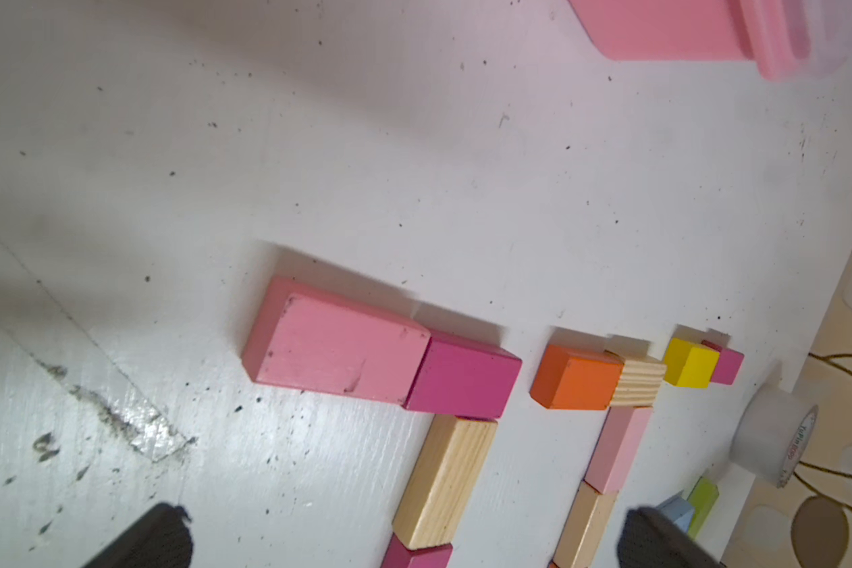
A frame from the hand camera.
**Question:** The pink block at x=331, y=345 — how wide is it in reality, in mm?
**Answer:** about 30 millimeters

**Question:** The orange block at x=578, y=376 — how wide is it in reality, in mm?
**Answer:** about 32 millimeters

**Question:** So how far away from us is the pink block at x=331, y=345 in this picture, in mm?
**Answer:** about 145 millimeters

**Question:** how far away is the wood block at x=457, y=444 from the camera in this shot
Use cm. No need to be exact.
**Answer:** about 20 centimeters

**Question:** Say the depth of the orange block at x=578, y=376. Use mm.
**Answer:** about 240 millimeters

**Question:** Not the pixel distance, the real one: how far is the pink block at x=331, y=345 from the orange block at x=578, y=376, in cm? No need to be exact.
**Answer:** about 15 centimeters

